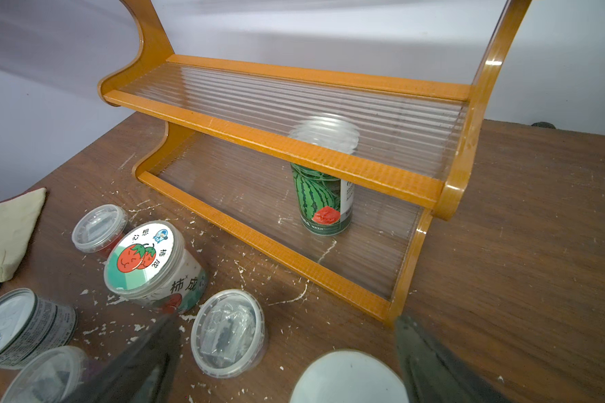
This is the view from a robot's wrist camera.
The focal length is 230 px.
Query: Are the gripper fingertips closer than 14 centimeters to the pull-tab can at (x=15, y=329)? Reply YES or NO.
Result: NO
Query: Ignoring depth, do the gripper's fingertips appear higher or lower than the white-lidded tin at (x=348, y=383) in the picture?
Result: higher
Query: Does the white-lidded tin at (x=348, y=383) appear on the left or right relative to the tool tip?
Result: right
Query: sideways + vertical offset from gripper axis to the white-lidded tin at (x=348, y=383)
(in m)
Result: 0.041 meters right; 0.077 meters down
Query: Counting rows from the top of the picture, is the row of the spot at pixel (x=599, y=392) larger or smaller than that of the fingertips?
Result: larger
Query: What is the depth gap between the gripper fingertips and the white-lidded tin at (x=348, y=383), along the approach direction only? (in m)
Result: roughly 0.020 meters
